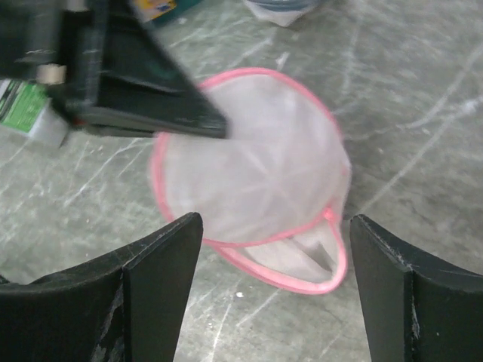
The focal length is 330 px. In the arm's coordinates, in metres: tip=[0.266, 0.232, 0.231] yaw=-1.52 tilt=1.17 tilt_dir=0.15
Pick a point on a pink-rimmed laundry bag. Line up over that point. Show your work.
Pink-rimmed laundry bag: at (262, 180)
Spot straight below the gripper: (329, 252)
Offset right in the image ~ -0.032 m
Offset up in the image ~ 0.042 m
Image right, in the arm's axes = (cos(yaw), sin(yaw)) = (cos(-1.52), sin(-1.52)) = (0.051, -0.999)
Image up, in the arm's axes = (-sin(yaw), cos(yaw)) = (0.999, 0.051)
Move = offset right * image right + offset up * image up = -0.032 * (0.051, -0.999) + 0.042 * (0.999, 0.051) = (0.040, 0.034) m
Goal = tip + move = (0.266, 0.232) + (0.040, 0.034) = (0.306, 0.266) m
Distance to move = sqrt(0.040**2 + 0.034**2) = 0.052 m
Lined up already (within 0.02 m)? 0.052 >= 0.02, so no
